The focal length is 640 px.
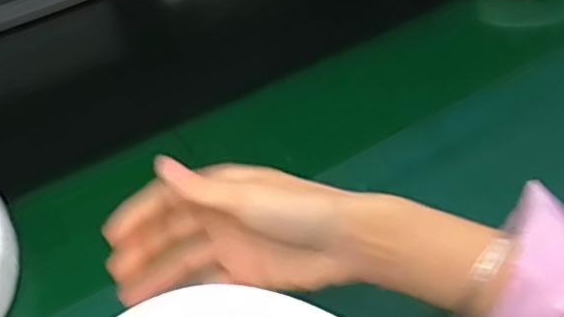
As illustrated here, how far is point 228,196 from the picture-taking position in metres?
0.329

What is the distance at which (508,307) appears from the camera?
0.343m

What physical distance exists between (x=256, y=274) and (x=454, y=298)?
110 millimetres

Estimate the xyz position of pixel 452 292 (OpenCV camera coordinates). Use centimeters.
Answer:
(9.2, 7.3, 35.0)

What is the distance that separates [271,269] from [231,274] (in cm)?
2.6

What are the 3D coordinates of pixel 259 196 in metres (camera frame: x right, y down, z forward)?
(-0.011, 0.019, 0.326)

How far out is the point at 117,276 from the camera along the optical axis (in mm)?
361

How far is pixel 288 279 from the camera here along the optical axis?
0.359 meters

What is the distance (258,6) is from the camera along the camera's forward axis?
90.49 inches

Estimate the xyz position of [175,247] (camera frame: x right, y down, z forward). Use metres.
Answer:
(-0.062, 0.052, 0.378)

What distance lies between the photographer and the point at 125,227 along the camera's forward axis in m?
0.363

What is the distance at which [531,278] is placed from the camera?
33.7cm

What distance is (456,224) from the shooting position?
34.6cm

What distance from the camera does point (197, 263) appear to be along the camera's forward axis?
379 mm
